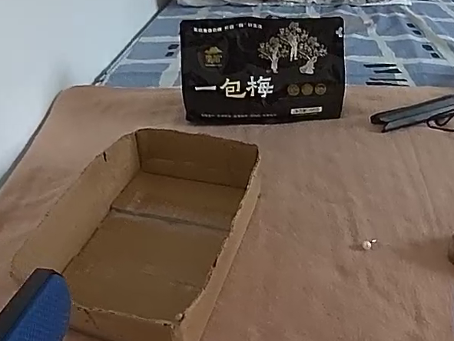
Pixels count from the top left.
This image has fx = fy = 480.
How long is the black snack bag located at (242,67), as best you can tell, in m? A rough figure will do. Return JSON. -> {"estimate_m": 0.23}
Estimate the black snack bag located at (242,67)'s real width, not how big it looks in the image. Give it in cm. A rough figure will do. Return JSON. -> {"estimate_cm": 15}
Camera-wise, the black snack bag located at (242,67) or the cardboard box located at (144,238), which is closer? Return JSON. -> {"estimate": "cardboard box"}
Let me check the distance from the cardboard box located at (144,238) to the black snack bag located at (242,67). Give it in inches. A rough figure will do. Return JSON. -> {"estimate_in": 11}
